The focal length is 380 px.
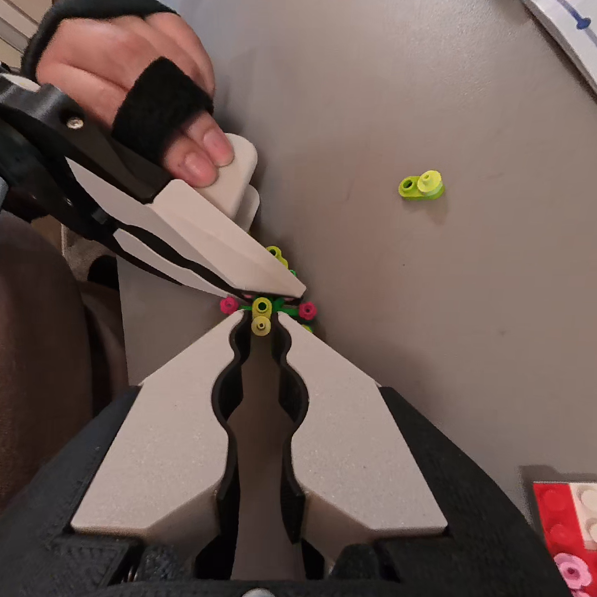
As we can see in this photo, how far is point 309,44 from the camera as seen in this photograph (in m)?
0.21

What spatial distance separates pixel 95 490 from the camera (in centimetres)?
6.3

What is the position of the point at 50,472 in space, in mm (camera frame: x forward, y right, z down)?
(65, -48, 34)

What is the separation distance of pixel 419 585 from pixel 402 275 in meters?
0.11

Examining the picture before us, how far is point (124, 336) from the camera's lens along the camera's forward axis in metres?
0.24

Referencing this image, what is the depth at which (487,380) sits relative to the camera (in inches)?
4.88

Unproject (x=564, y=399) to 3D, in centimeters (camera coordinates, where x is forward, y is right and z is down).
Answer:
(11.3, 7.4, 3.0)

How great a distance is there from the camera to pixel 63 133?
12.9 cm

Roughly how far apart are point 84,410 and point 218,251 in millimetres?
125

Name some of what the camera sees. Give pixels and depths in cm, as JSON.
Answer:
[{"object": "open instruction booklet", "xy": [595, 16], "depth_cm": 13.5}, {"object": "table", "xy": [447, 336], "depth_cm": 13.4}]

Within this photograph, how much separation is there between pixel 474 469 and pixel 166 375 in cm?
7.3

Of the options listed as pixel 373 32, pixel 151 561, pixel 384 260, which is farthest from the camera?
pixel 373 32

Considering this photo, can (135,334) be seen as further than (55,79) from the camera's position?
Yes

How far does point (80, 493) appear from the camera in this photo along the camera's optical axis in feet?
0.20

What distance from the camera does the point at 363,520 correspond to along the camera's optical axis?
0.202ft

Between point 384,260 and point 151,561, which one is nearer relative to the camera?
point 151,561

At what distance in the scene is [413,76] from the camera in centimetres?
17.1

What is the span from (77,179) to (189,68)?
70mm
